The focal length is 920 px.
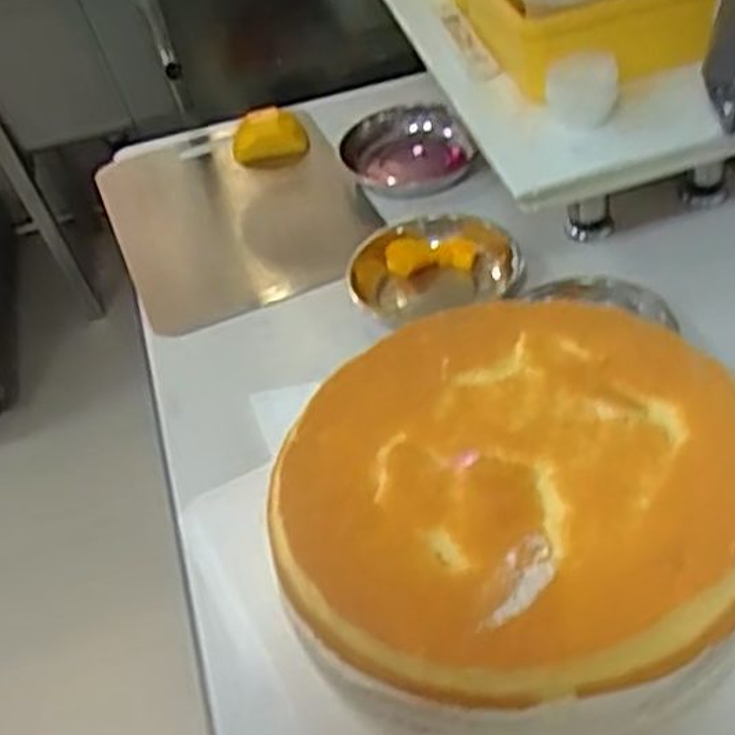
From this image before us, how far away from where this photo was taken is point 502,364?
1.837 ft

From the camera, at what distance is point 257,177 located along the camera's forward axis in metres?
1.289

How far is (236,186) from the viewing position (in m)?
1.316

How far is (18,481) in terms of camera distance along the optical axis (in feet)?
7.223

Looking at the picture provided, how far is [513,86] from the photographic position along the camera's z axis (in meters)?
1.055

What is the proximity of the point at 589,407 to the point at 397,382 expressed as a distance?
0.117 meters

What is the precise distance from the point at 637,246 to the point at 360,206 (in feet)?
1.266

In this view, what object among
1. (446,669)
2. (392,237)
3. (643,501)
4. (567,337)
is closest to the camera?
(446,669)

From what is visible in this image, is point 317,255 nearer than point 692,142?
No

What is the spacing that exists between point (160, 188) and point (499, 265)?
2.009 ft

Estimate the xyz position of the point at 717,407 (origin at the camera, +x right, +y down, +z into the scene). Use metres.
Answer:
(0.201, 0.022, 0.506)

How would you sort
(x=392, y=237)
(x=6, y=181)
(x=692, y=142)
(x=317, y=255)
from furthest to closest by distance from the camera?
(x=6, y=181), (x=317, y=255), (x=392, y=237), (x=692, y=142)

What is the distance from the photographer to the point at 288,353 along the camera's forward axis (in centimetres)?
107.7

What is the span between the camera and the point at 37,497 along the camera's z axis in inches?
84.91

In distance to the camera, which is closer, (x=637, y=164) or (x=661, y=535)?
(x=661, y=535)

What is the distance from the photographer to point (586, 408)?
522 mm

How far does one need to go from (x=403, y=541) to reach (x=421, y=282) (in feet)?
2.092

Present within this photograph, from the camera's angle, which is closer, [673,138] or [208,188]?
[673,138]

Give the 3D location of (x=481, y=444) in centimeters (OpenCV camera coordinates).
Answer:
(6.5, 4.3, 51.2)

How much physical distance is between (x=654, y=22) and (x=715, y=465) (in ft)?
2.083

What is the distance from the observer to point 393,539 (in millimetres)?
481

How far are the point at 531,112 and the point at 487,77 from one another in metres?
0.066

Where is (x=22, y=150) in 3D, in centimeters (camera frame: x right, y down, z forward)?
(-83.4, -52.0, 256.3)
